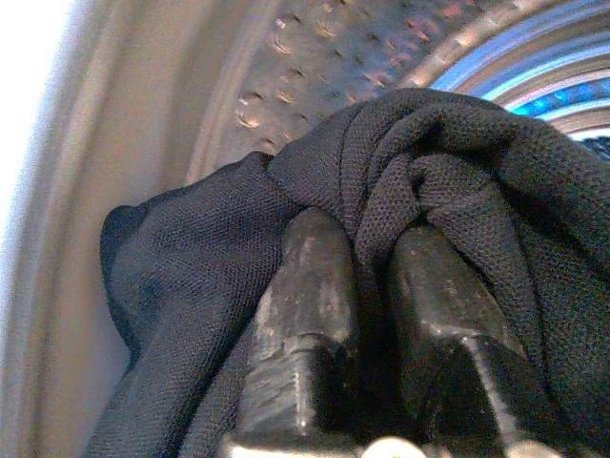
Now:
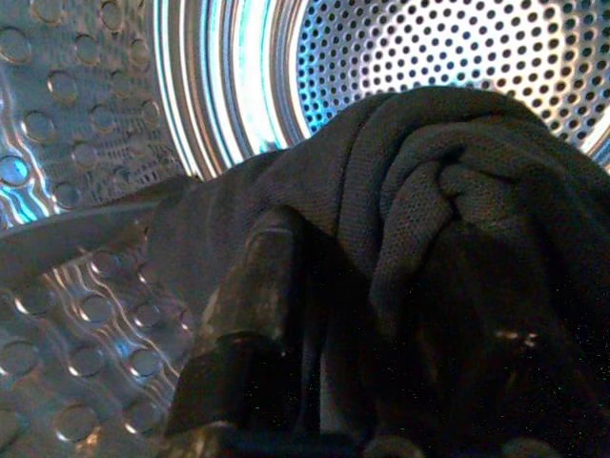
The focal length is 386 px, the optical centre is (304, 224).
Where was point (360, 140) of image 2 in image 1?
moved
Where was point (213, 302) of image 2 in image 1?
on the gripper
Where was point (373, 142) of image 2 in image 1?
moved
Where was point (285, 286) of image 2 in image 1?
on the gripper
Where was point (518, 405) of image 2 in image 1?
on the gripper
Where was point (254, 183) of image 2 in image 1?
on the gripper
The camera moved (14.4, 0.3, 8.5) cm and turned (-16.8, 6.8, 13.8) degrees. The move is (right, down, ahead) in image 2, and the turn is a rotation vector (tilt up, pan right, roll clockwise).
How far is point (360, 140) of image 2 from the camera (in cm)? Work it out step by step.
In image 1: it moved, so can't triangulate
Depth ~ 8.3 cm
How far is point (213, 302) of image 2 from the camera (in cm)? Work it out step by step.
In image 1: it moves with the camera, so can't triangulate
Depth ~ 6.4 cm
